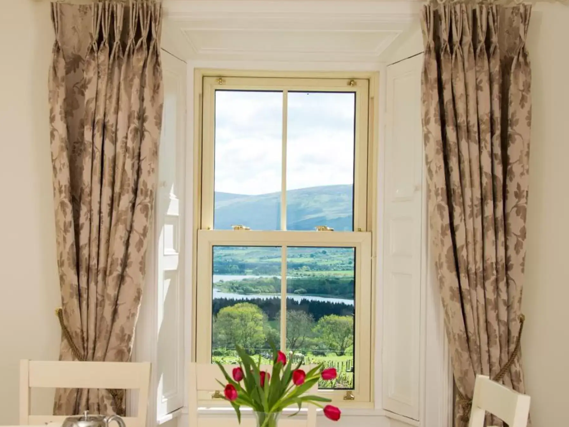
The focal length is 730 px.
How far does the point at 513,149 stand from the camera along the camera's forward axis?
305 centimetres

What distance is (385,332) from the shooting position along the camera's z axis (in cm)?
349

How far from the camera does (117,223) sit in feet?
9.75

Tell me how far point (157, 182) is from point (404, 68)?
126 cm

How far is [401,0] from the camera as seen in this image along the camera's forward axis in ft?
10.4

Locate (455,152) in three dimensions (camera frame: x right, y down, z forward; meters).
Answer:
(0.70, -0.25, 3.03)

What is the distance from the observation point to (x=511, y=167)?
305 centimetres

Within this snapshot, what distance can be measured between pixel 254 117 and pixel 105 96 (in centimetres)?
93

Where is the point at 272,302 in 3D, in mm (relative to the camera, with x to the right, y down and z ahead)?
(-60, 449, 3662)

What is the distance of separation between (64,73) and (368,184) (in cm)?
158

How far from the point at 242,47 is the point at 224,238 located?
93 centimetres

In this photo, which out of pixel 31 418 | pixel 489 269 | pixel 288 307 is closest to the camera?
pixel 31 418

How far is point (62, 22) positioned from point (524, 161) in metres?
2.00

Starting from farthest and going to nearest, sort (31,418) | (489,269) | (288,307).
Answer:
(288,307), (489,269), (31,418)

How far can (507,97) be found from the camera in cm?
314

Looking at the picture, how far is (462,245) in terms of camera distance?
3002 mm

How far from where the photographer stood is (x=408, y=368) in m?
3.29

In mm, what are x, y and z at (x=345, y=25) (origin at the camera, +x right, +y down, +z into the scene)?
(263, -818, 3236)

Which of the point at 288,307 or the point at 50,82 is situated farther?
the point at 288,307

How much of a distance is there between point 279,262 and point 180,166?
0.71 m

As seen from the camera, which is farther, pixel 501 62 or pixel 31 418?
pixel 501 62

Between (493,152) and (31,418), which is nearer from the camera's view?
(31,418)

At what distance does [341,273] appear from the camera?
368 cm
